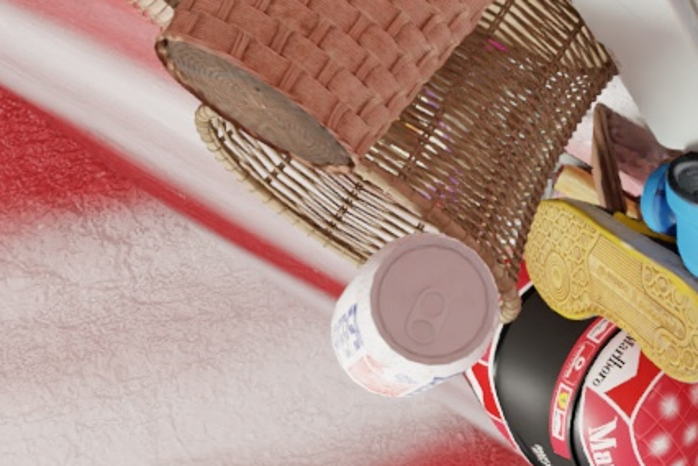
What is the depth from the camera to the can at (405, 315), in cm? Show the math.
Edges: (331, 315), (499, 315)
True size parallel to the image plane ≈ 9.2 cm
Apparent size = 499 − 331 = 168 px
Focal length ≈ 1500 px
Distance = focal length × true size ÷ apparent size = 1500 × 9.2 ÷ 168 = 82.1 cm
